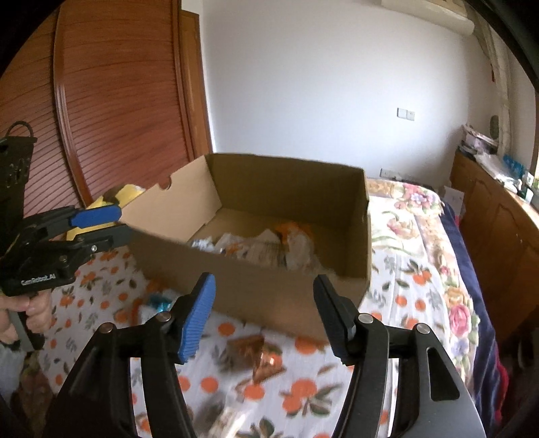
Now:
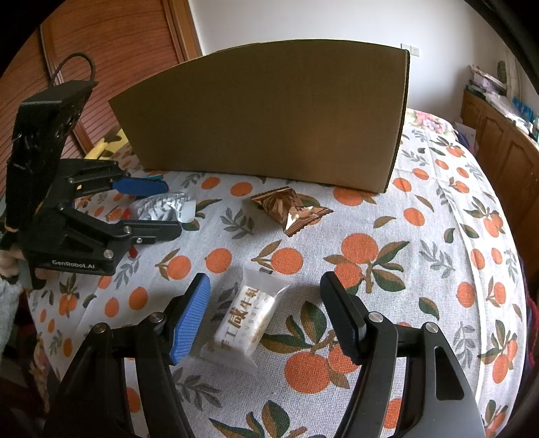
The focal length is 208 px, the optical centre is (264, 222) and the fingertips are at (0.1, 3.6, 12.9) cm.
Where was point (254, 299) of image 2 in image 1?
[231, 417]
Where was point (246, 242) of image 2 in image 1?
[228, 376]
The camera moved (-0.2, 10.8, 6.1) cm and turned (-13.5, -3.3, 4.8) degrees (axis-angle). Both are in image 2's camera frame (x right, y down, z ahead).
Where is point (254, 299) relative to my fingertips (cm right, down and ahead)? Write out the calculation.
Same point in image 1: (231, 417)
Lens distortion: too large to triangulate
Depth by eye ≈ 10.8 cm
Right of the camera ≈ -0.5 cm
Down from the camera ≈ 4.2 cm
From the fingertips = (right, down, depth) − fingertips = (-0.5, 4.2, 10.8) − (0.1, 3.6, 12.9) = (-0.6, 0.6, -2.1) cm
If I closed now, would that point be between the fingertips? yes
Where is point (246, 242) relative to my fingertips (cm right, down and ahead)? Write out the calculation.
Same point in image 1: (228, 376)
Lens distortion: too large to triangulate
Depth by eye ≈ 15.2 cm
Right of the camera = (x − centre x) × depth ÷ focal length = (246 − 264) × 15.2 ÷ 208 = -1.3 cm
Down from the camera = (y − centre y) × depth ÷ focal length = (242 − 222) × 15.2 ÷ 208 = 1.5 cm
From the fingertips = (right, down, depth) − fingertips = (-1.3, 1.5, 15.2) − (0.1, 3.6, 12.9) = (-1.4, -2.1, 2.3) cm
If I closed now, would that point be between the fingertips? no
